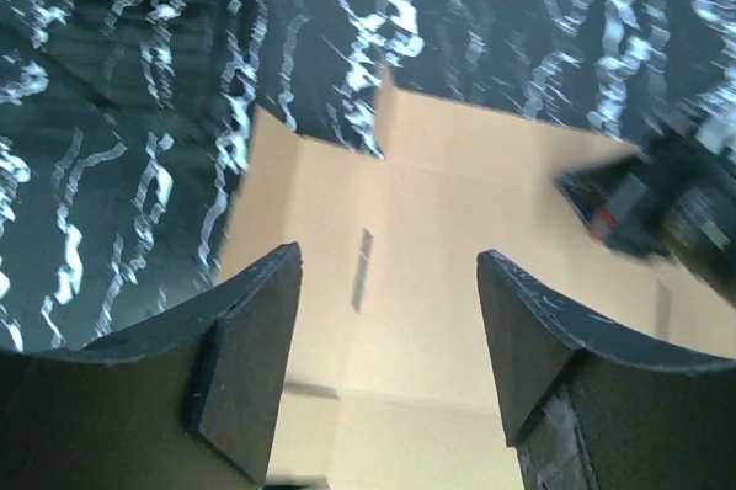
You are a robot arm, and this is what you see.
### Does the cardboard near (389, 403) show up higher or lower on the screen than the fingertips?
lower

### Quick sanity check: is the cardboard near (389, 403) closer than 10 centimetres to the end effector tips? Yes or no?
no

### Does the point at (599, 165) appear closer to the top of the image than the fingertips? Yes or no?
yes

